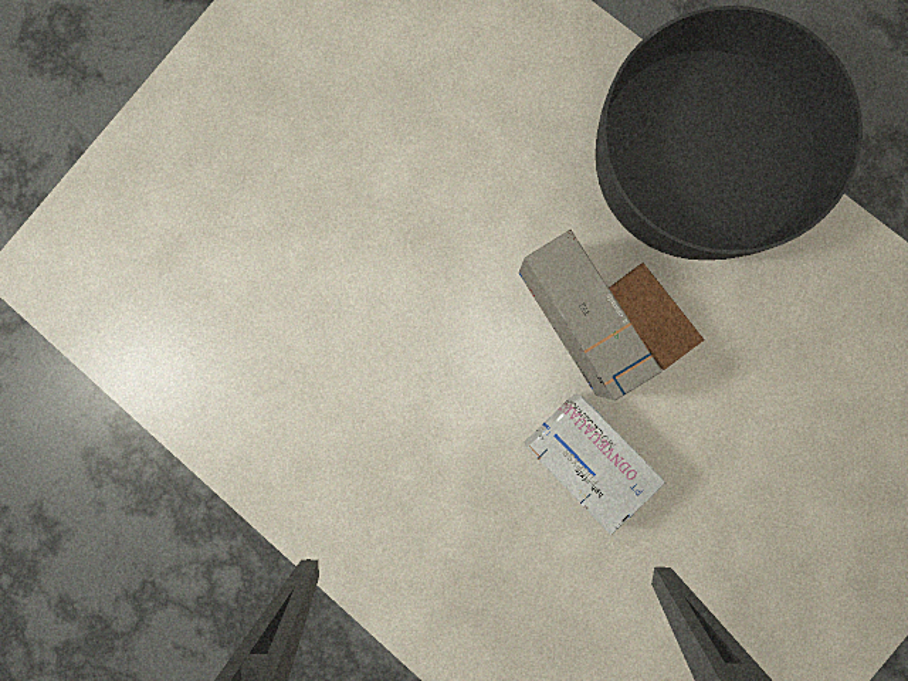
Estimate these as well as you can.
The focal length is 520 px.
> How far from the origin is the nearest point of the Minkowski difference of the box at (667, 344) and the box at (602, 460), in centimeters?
4.4
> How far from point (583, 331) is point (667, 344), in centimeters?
6.2
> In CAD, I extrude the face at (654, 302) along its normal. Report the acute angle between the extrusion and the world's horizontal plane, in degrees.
90
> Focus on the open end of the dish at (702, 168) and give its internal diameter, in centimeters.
12.7
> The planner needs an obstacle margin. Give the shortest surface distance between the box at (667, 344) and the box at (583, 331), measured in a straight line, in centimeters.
0.6
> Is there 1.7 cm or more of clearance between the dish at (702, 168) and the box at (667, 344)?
No.
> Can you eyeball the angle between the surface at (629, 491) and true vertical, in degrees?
90
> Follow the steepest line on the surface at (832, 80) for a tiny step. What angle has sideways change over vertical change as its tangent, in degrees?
3
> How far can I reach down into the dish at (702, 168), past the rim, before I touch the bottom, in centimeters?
3.1
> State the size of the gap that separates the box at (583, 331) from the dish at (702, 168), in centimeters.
3.4
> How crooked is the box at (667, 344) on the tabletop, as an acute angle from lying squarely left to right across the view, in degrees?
53
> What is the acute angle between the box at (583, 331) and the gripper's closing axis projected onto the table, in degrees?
57
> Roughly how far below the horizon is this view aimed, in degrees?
86
